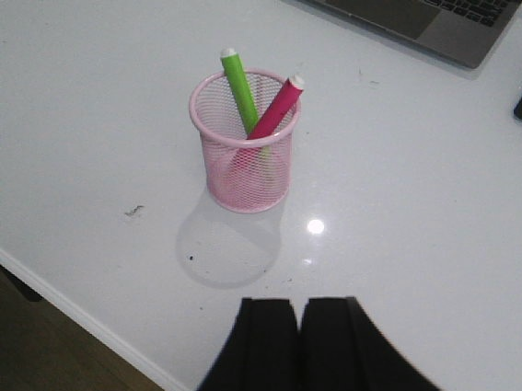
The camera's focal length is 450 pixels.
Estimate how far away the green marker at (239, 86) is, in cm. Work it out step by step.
Real span ≈ 6.6 cm
Endpoints: (227, 49), (253, 127)
Span in pixels = √((253 - 227)² + (127 - 49)²) = 82 px
Distance = focal length × real span / span in pixels = 450 × 6.6 / 82 = 36.2 cm
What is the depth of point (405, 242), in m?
0.413
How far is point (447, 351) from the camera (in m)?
0.358
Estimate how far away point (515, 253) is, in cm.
41.2
